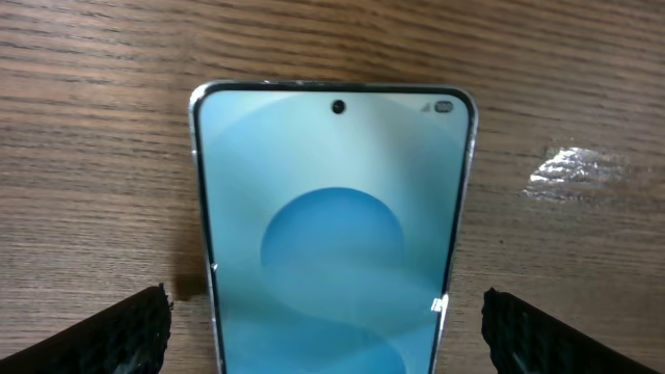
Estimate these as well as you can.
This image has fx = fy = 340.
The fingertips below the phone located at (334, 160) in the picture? yes
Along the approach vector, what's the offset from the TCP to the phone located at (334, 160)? about 0.8 centimeters
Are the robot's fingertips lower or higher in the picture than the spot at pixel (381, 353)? higher
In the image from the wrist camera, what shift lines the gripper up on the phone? right: 0.1 centimeters; up: 4.1 centimeters
